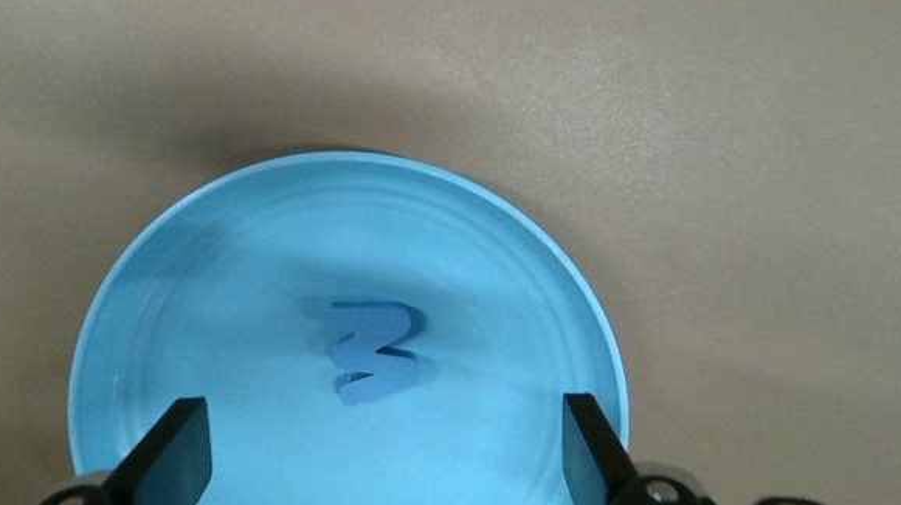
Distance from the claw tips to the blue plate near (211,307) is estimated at 9 cm.
